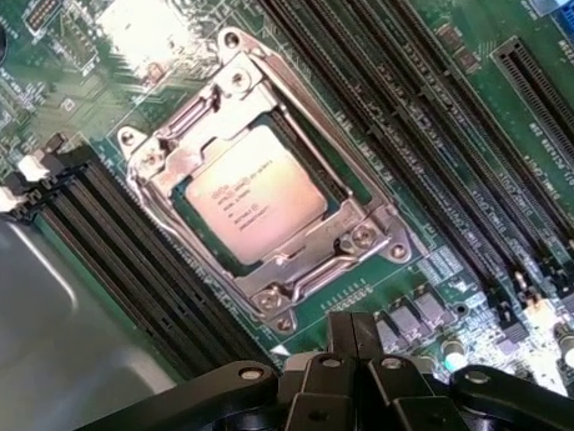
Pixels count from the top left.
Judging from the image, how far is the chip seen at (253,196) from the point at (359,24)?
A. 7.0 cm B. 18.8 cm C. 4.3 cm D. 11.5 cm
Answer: A
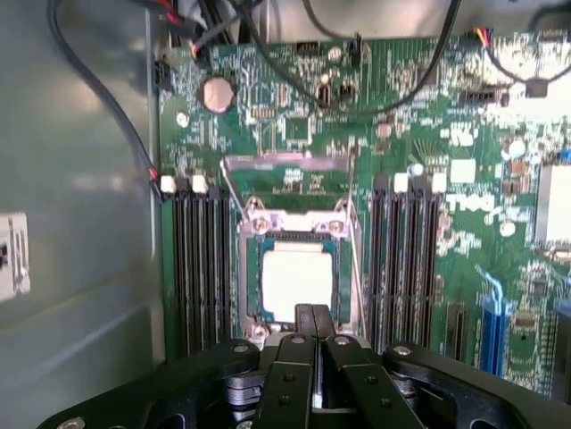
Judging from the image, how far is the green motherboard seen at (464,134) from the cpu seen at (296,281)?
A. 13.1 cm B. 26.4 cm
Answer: A
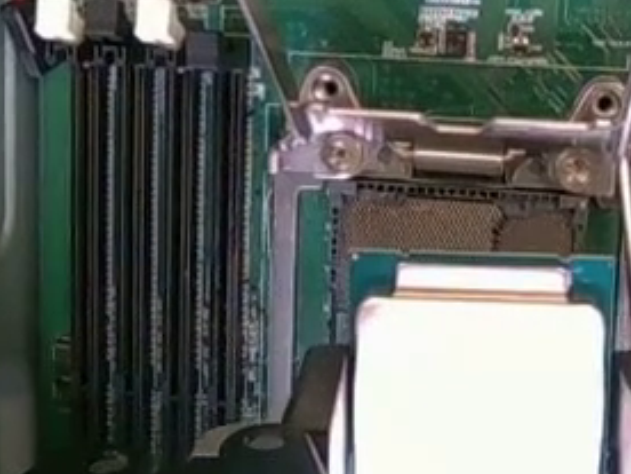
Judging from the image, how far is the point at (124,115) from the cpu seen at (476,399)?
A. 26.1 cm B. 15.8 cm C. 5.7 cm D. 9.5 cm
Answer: D
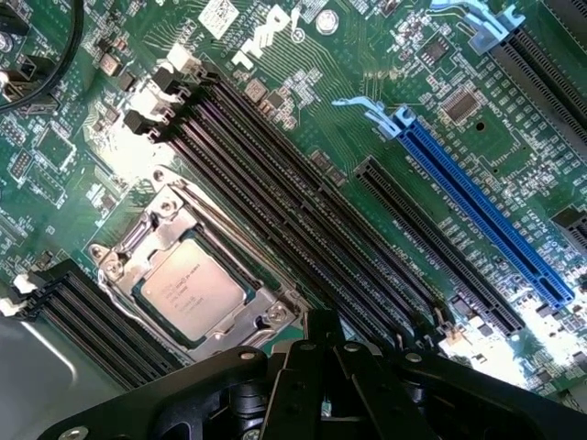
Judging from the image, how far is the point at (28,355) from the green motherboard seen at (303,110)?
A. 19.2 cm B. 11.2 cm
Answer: A
